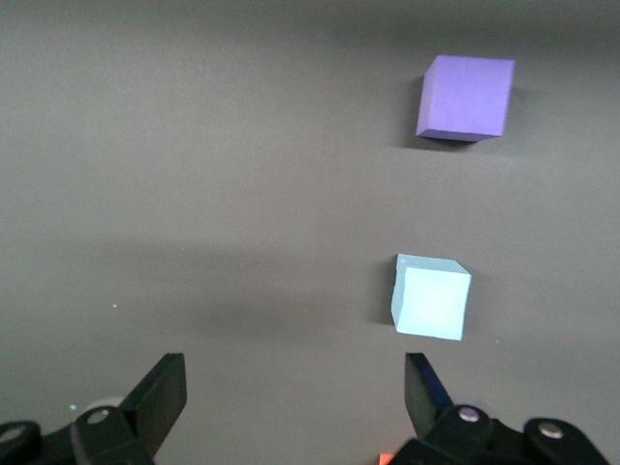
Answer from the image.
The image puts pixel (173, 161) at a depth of 405 millimeters.
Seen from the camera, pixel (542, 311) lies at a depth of 384 millimeters.
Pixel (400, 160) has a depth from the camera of 379 millimeters.
